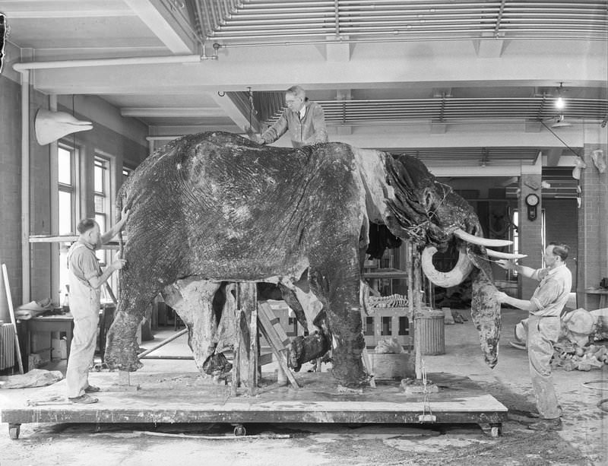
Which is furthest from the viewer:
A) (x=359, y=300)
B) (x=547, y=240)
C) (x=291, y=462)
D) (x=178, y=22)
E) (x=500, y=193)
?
(x=547, y=240)

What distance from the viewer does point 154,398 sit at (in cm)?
598

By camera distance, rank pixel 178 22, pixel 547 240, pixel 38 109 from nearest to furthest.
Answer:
pixel 178 22 < pixel 38 109 < pixel 547 240

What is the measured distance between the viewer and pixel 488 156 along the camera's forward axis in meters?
15.8

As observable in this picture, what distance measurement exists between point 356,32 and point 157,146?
9101mm

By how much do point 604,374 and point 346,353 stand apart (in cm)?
422

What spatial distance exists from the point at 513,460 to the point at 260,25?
5.22 metres

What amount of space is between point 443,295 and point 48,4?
12.8 m

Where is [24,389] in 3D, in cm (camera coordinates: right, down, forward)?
(-317, 178, 802)

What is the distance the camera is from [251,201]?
20.3 ft

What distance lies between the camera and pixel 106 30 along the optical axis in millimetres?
9461

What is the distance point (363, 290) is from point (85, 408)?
2.52m

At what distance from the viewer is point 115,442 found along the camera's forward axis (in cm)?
561

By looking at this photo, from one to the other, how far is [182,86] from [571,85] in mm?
5343

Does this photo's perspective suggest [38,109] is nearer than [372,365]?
No

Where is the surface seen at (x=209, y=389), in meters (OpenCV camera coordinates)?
(-0.85, 1.41, 6.35)

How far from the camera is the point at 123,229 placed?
662 centimetres

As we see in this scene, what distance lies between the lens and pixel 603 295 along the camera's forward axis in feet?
42.1

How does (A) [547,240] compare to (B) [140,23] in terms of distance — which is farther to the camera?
(A) [547,240]

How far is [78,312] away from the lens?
5.90 m

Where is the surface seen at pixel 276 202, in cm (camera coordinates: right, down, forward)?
(-24, -27, 619)

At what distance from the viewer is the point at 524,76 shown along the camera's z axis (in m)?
9.08

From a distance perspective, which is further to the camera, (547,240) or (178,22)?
(547,240)
